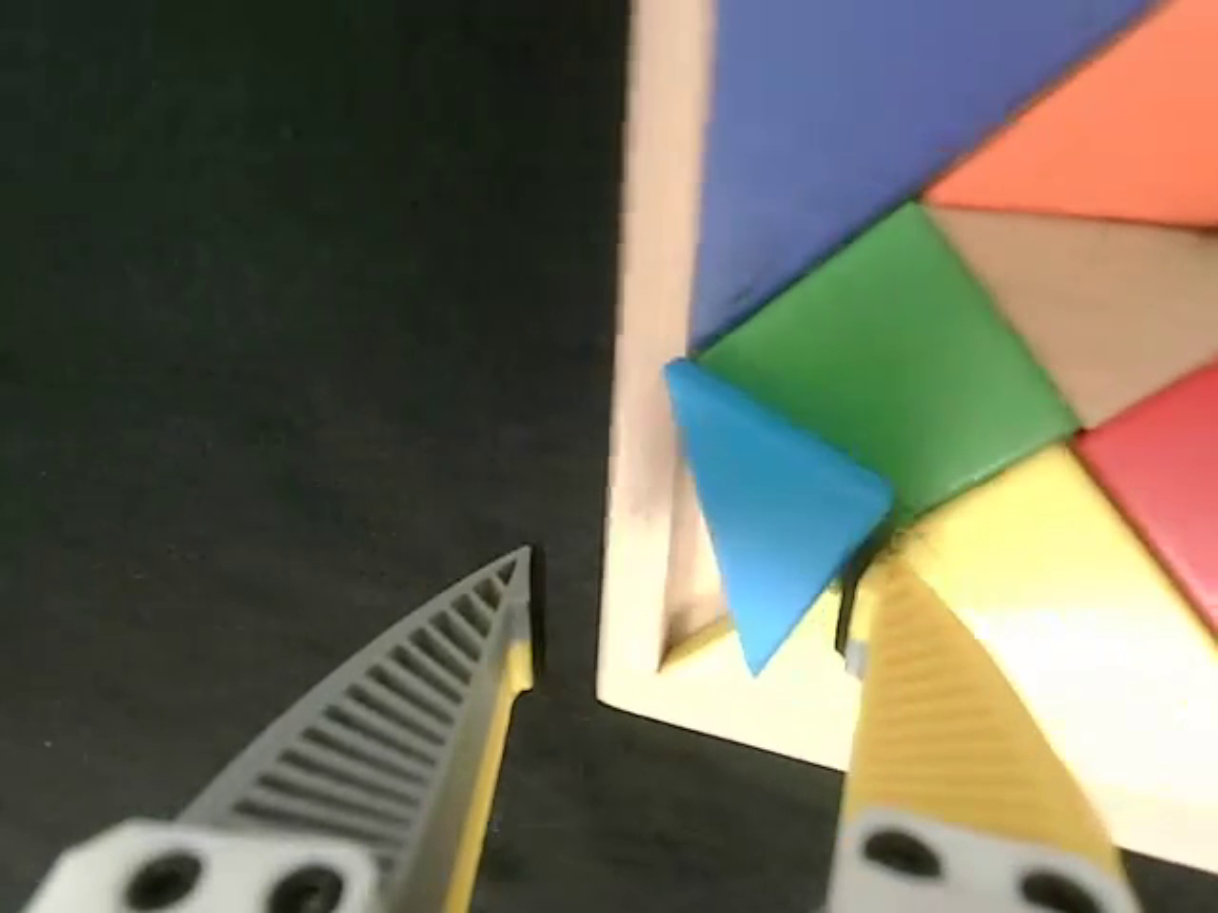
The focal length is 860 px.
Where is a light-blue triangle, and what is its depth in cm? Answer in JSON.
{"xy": [771, 505], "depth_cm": 12.7}
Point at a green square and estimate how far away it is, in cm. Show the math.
Position in the image: (895, 362)
Endpoints: (804, 276), (963, 489)
Size in the image = sqrt((963 - 804)^2 + (489 - 276)^2) = 266 px
True size: about 3.9 cm
Distance from the camera = focal length * true size / size in the image = 860 * 3.9 / 266 = 12.6 cm
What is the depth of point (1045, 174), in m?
0.113
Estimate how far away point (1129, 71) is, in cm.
10.6
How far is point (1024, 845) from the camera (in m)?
0.075
